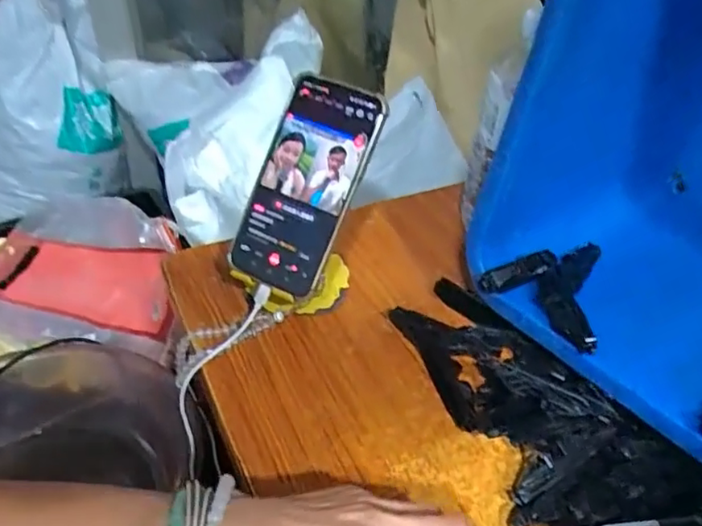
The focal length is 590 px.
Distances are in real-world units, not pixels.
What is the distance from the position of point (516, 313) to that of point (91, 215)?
0.756m

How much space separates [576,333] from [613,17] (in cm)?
21.6

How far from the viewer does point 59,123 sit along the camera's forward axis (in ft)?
3.437

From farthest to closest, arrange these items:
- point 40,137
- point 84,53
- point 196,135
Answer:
point 84,53 > point 40,137 > point 196,135

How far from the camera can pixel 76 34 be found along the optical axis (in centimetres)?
110.9

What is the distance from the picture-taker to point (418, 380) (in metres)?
0.439

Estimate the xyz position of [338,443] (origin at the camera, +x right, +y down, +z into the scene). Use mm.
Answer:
(-9, 123, 406)

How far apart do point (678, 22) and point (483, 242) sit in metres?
0.228

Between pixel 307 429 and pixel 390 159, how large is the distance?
498 millimetres

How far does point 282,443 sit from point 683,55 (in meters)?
0.440

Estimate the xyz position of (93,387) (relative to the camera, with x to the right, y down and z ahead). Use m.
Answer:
(-0.346, 0.168, 0.784)

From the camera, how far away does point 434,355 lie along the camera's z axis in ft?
1.546

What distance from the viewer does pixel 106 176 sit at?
114.3cm

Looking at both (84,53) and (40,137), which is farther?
(84,53)

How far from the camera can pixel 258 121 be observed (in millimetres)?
952

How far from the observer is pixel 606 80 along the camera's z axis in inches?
18.37

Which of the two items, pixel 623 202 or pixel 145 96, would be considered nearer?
pixel 623 202

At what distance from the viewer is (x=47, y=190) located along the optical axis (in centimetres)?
109.7

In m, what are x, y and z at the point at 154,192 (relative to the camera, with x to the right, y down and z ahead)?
(-0.372, -0.133, 1.105)

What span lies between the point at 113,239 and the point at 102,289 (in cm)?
8.5

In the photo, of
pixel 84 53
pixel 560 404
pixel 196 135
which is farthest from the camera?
pixel 84 53

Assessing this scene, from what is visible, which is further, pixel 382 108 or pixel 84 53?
pixel 84 53

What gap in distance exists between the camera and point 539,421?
0.403m
